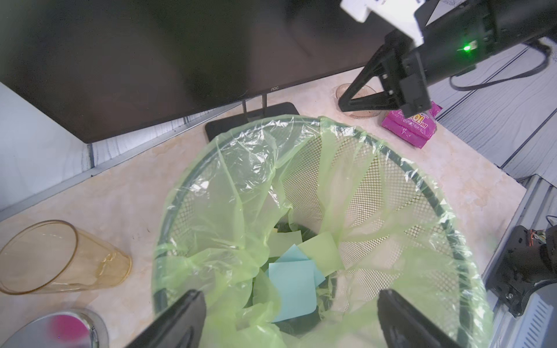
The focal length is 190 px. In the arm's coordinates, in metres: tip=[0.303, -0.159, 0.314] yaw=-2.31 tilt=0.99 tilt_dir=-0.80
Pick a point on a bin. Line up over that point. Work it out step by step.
Bin: at (376, 180)
Going straight down, the gripper lands at: (267, 296)
Error right in the image ≈ 0.104 m
Error up in the image ≈ 0.096 m
Image right, in the arm's axes = (cos(yaw), sin(yaw)) = (cos(-2.31), sin(-2.31)) = (-0.674, -0.739)
Image up, in the arm's axes = (-sin(yaw), cos(yaw)) = (0.739, -0.674)
Move = error right · image right + error up · image up = 0.104 · (-0.674, -0.739) + 0.096 · (0.739, -0.674) = (0.001, -0.142) m
Target = tip + move = (0.303, -0.159) + (0.001, -0.142) = (0.304, -0.301) m
Length of the move = √(0.001² + (-0.142)²) = 0.142 m
Already lined up (within 0.02 m)? 0.142 ≥ 0.02, so no
